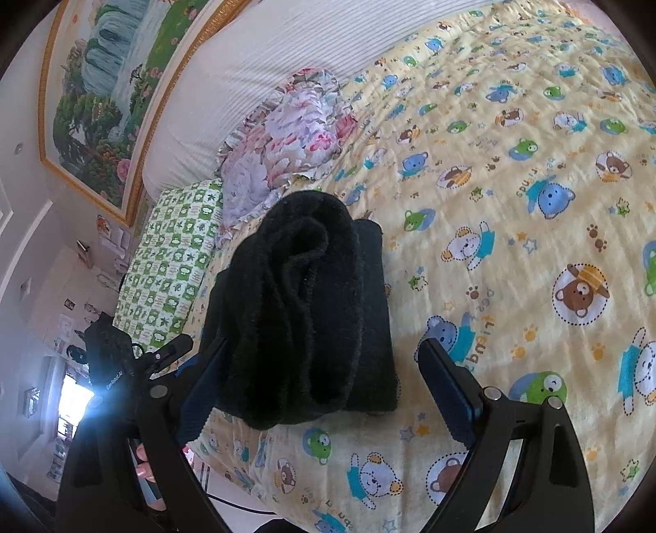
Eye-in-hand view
Distance of the bedspread @ 512,204 from the lens?
A) 12.0 cm
B) 1.9 cm
C) 3.5 cm
D) 6.5 cm
A) 12.0 cm
Distance between the bedspread @ 512,204 and pixel 196,372 please
A) 12.9 cm
B) 18.2 cm
B) 18.2 cm
Pixel 420,409 closer than 20 cm to the lens?
A) No
B) Yes
B) Yes
Could you check which is nearer to the camera, pixel 312,175 or pixel 503,151?
A) pixel 503,151
B) pixel 312,175
A) pixel 503,151
Camera distance of pixel 196,372?
A) 11.8 cm
B) 7.3 cm
C) 4.5 cm
B) 7.3 cm
